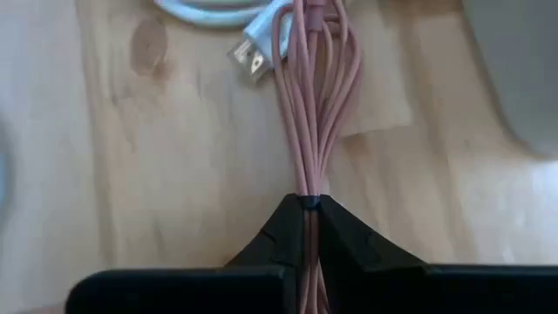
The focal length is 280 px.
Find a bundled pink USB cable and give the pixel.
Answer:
[316,104]

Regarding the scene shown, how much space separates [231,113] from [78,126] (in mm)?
67

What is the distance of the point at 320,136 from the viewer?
0.117 m

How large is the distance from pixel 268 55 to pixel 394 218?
0.088 m

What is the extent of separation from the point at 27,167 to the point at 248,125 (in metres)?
0.095

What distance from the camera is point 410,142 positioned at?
126 mm

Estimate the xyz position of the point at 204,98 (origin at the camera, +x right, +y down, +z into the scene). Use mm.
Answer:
(-36, -27, 127)

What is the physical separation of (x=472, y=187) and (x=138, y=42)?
16.6 cm

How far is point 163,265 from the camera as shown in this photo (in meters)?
0.112

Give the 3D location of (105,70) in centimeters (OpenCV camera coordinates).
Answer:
(-8.3, -4.0, 12.9)

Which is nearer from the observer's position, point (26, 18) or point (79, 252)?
point (79, 252)

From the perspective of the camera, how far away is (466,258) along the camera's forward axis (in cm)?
11.6

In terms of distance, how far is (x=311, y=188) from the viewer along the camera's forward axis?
0.106 metres

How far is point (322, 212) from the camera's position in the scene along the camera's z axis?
8.8cm

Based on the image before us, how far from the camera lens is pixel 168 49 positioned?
132 mm

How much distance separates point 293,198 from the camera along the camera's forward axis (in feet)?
0.332
